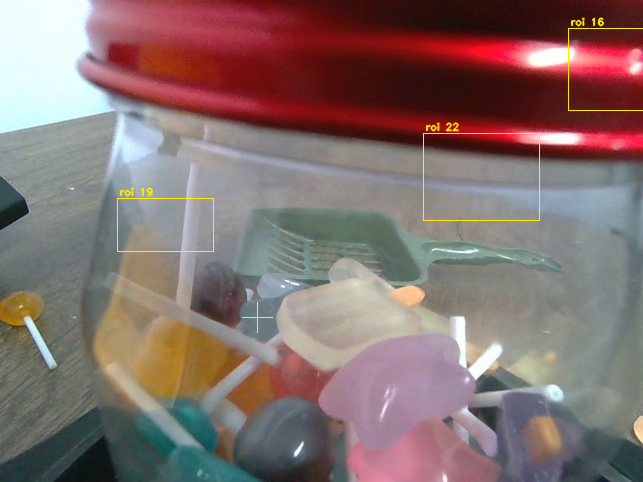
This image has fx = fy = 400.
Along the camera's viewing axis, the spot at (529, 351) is 181 millimeters out.
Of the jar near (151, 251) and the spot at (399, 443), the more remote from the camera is the jar near (151, 251).
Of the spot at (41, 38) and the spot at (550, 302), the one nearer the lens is the spot at (550, 302).
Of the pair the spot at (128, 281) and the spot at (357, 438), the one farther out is the spot at (128, 281).
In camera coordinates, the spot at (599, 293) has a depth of 230 millimeters.
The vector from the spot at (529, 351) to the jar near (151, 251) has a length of 199 millimeters.
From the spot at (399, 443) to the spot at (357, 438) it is 7 millimeters.
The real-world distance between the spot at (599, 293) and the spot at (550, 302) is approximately 40 millimeters.
